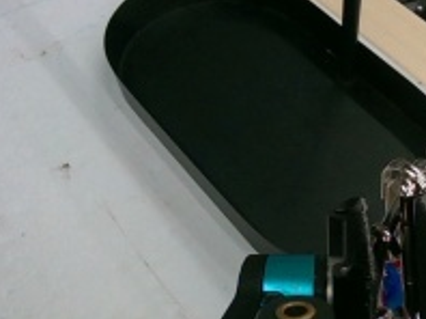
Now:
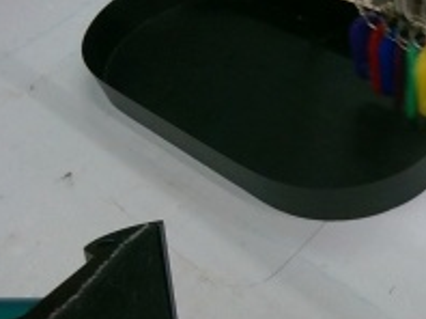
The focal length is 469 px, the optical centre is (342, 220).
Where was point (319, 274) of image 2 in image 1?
out of view
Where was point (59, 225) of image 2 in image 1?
[47, 220]
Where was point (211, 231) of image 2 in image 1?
[198, 266]
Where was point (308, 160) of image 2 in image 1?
[305, 214]
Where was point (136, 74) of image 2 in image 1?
[154, 69]
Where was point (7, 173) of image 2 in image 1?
[3, 146]
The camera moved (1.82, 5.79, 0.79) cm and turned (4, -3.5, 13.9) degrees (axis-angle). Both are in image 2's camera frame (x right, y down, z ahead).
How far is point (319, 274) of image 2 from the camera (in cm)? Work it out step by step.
Match in image 1: out of view, so can't triangulate
Depth ~ 24.9 cm
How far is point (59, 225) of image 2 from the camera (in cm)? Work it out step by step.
Match in image 1: (47, 220)
Lens distortion: small
With the camera's turn undone = (47, 220) rotated by (-4, 3.5, -13.9) degrees = (95, 318)
Shift in y = 318 - 225 = 93 px
Pixels from centre = 318 - 220 = 98 px
Depth = (focal length * move down - pixels from centre * move ahead) / shift = (469 * 5.79 - 98 * 0.79) / 93 = (2715.51 - 77.42) / 93 = 2638.09 / 93 = 28.4 cm
